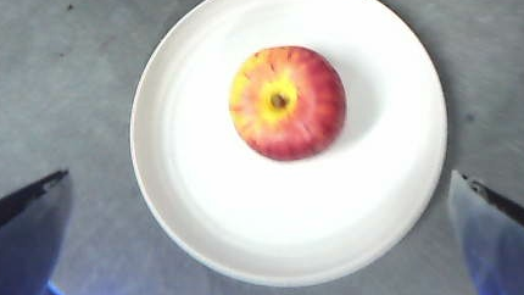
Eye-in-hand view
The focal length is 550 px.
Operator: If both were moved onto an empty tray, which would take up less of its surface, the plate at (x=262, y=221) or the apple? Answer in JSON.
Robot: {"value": "the apple"}
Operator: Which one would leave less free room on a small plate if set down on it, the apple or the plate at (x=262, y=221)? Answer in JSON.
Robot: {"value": "the plate"}
